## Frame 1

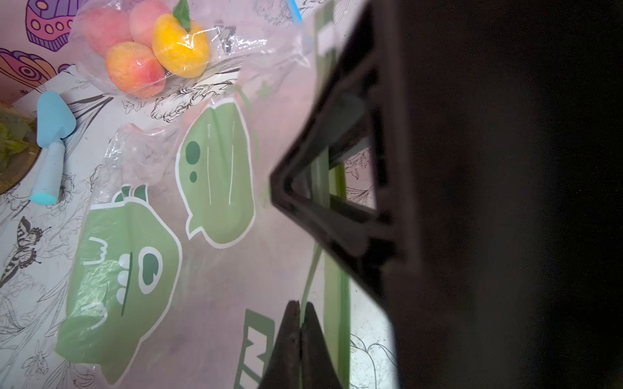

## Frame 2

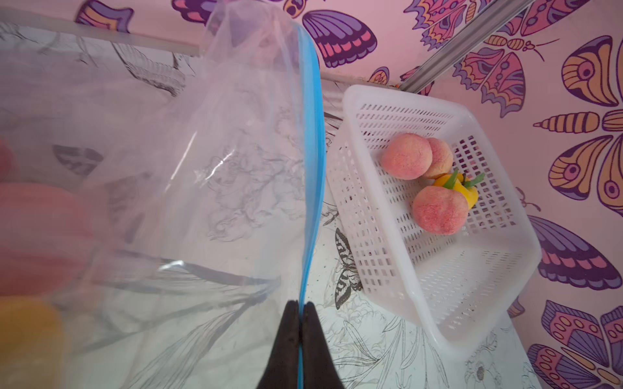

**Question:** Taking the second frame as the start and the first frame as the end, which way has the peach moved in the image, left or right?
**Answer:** Left

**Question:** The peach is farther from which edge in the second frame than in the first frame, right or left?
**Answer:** Left

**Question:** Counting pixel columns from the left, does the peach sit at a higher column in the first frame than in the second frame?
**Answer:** No

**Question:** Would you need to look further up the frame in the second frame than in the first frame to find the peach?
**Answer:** No

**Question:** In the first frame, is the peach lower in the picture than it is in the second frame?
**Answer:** No

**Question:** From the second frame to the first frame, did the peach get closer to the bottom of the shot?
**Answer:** No

